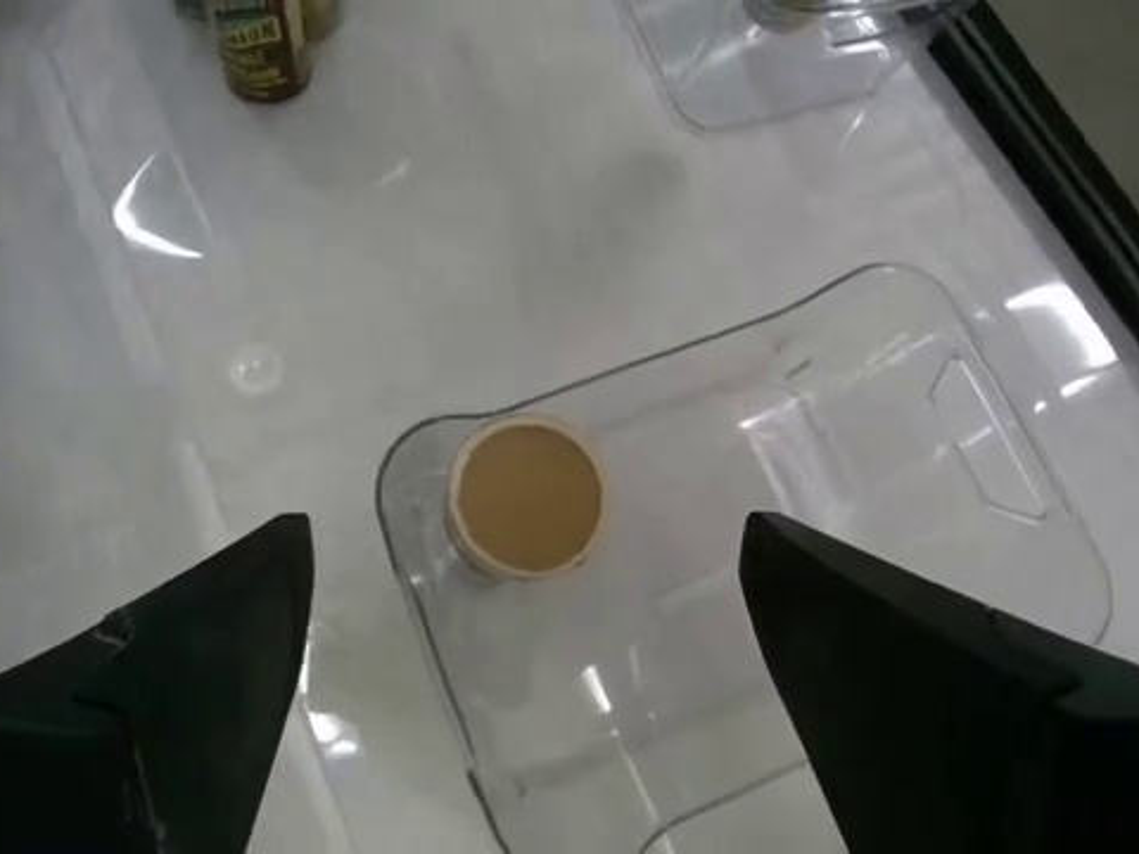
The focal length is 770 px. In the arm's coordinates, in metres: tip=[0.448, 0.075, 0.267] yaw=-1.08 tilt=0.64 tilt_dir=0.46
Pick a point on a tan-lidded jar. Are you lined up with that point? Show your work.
Tan-lidded jar: pixel (527, 499)
Going straight down, the gripper lands at: (478, 624)
Gap right in the image ≈ 0.014 m
Gap up in the image ≈ 0.040 m
Image right, in the arm's axes = (cos(yaw), sin(yaw)) = (cos(-1.08), sin(-1.08)) = (0.471, -0.882)
Image up, in the arm's axes = (-sin(yaw), cos(yaw)) = (0.882, 0.471)
Move = gap right × image right + gap up × image up = 0.014 × (0.471, -0.882) + 0.040 × (0.882, 0.471) = (0.042, 0.006) m
Goal = tip + move = (0.448, 0.075) + (0.042, 0.006) = (0.490, 0.081) m
Length of the move = √(0.042² + 0.006²) = 0.042 m
Lined up (within 0.02 m)? 0.042 ≥ 0.02, so no
